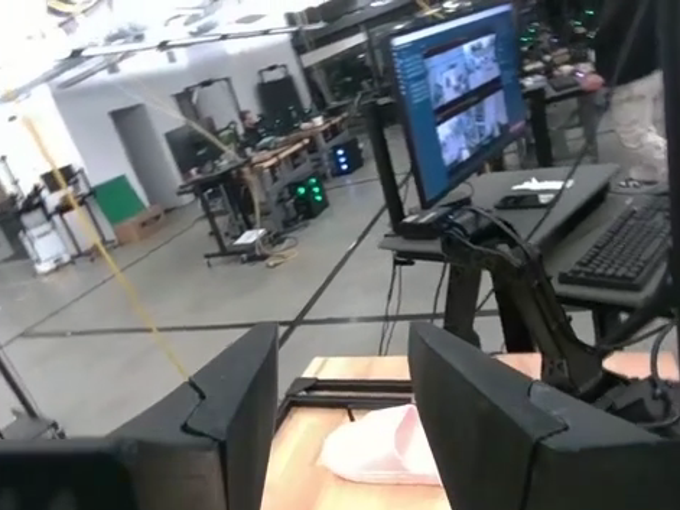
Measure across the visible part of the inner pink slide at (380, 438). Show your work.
True size ≈ 8.9 cm
Endpoints: (380, 411), (380, 483)
Apparent size = 483 - 411 = 72 px
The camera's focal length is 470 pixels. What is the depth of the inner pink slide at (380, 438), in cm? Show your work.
Depth = focal length * true size / apparent size = 470 * 8.9 / 72 = 58.1 cm
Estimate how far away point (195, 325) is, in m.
3.75
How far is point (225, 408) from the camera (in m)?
0.07
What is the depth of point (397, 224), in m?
1.38
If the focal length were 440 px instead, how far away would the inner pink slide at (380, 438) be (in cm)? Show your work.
Depth = focal length * true size / apparent size = 440 * 8.9 / 72 = 54.4 cm
